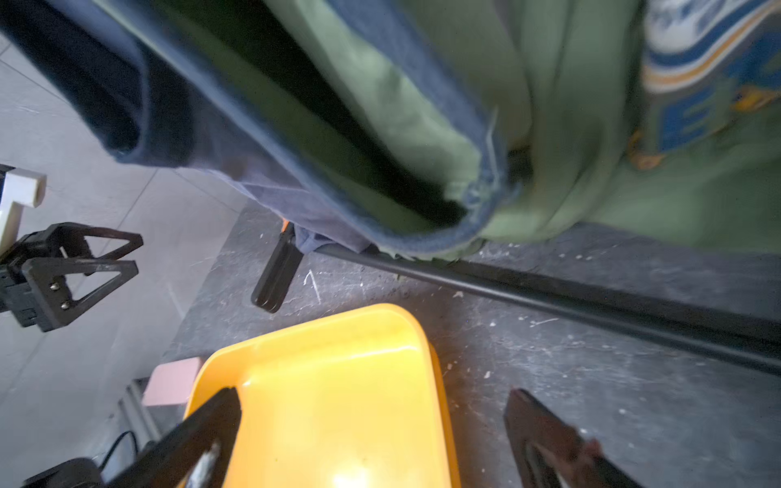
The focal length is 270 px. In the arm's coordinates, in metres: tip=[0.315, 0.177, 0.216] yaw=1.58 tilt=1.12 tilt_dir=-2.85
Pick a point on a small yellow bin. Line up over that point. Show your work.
Small yellow bin: at (337, 382)
Going straight down, the gripper lands at: (493, 424)
Gap right in the picture ≈ -0.176 m
Gap up in the picture ≈ 0.045 m
Picture right, in the arm's axes = (cos(yaw), sin(yaw)) = (cos(1.58), sin(1.58)) = (-0.009, 1.000)
Picture up, in the arm's axes = (-sin(yaw), cos(yaw)) = (-1.000, -0.009)
Move = gap right · picture right + gap up · picture up = -0.176 · (-0.009, 1.000) + 0.045 · (-1.000, -0.009) = (-0.043, -0.176) m
New position = tip + move = (0.315, 0.177) + (-0.043, -0.176) = (0.272, 0.001) m
Length of the move = √((-0.043)² + (-0.176)²) = 0.181 m
Lined up already (within 0.02 m)? 0.181 ≥ 0.02, so no
